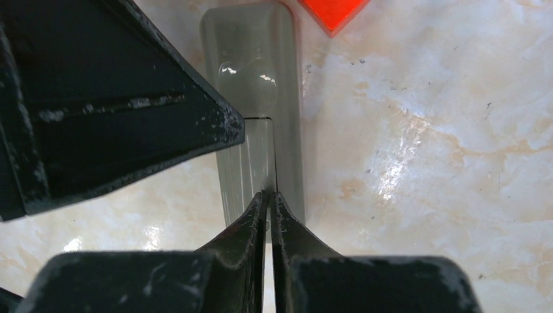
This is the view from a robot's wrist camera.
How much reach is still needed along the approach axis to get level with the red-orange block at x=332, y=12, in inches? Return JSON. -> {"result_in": 1.9}
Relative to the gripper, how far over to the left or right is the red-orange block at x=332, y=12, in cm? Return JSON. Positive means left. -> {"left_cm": -2.9}
